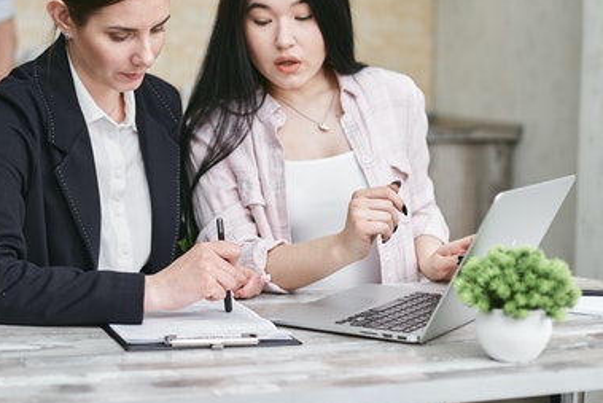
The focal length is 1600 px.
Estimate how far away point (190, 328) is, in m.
2.088
